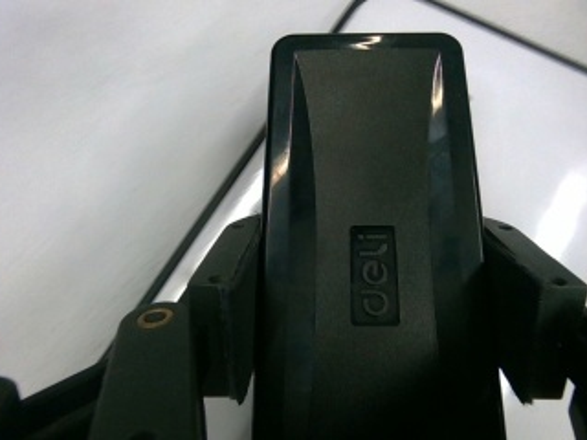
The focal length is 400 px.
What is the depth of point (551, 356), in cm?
6.6
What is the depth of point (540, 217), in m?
0.13
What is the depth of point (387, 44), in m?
0.10
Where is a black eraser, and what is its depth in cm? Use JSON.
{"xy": [369, 228], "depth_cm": 8.1}
